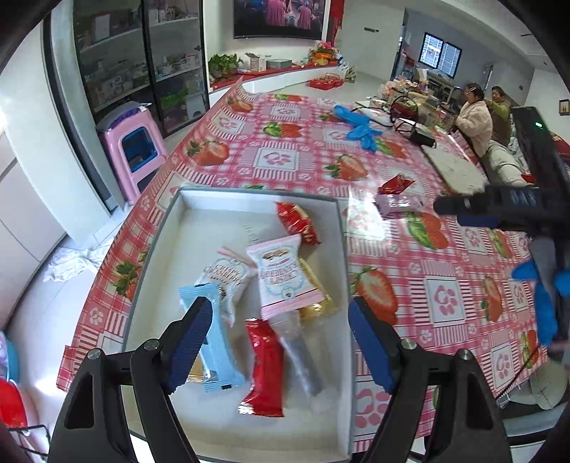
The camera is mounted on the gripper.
hey, quick one: if someone slid the small red packet at pixel 294,217 over to the red candy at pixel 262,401, would it be getting closer to the camera or farther from it?
A) closer
B) farther
Answer: A)
is the small red packet at pixel 294,217 too wide for a gripper opening of 0.7 inches?
A) Yes
B) No
Answer: A)
To get the small red packet at pixel 294,217 to the red candy, which way does it have to go in the frame: down or up?
A) up
B) down
Answer: B)
Considering only the image's vertical axis, to reach the small red packet at pixel 294,217, which way does the pink packet at pixel 285,290 need to move?
A) down
B) up
Answer: B)
